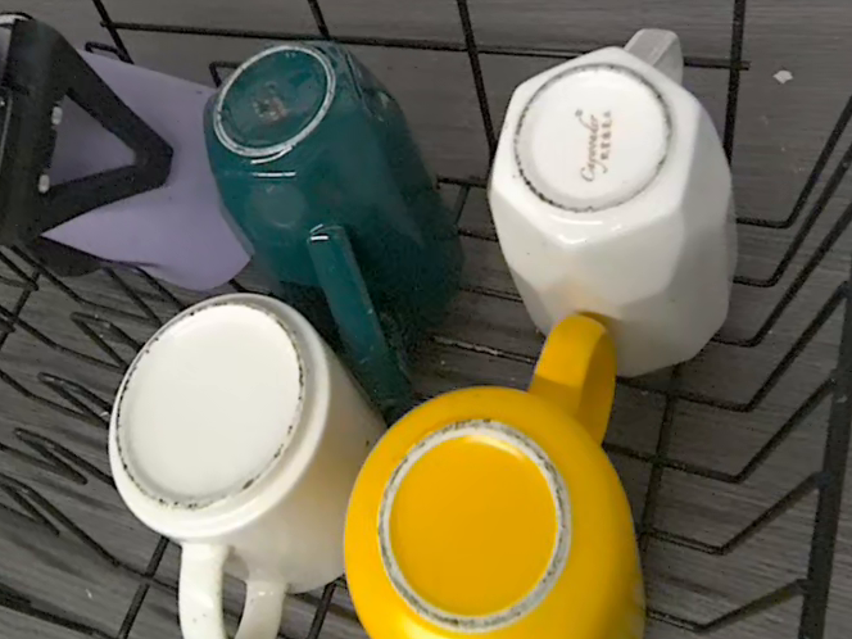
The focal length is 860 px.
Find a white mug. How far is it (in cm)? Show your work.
Position in the image: (241, 418)
Edges: (185, 310), (308, 590)
Span in pixels = sqrt((308 - 185)^2 + (590 - 310)^2) = 306 px
Physical span ≈ 10.6 cm
Depth = focal length * physical span / span in pixels = 860 * 10.6 / 306 = 29.8 cm
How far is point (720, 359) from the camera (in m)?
0.354
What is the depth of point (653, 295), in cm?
26.8
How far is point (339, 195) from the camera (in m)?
0.302
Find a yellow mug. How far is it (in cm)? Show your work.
Position in the image: (489, 540)
Edges: (344, 549), (630, 515)
Span in pixels = sqrt((630 - 344)^2 + (549 - 515)^2) = 288 px
Physical span ≈ 7.7 cm
Depth = focal length * physical span / span in pixels = 860 * 7.7 / 288 = 23.0 cm
